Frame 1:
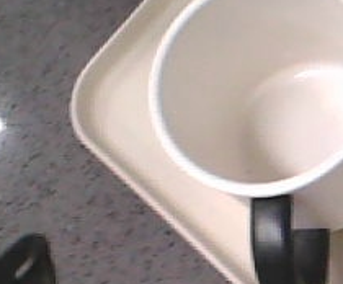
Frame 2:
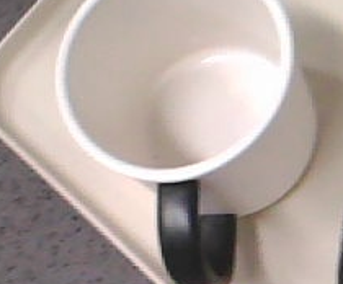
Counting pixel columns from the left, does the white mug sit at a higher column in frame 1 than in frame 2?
Yes
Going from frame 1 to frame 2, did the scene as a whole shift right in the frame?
No
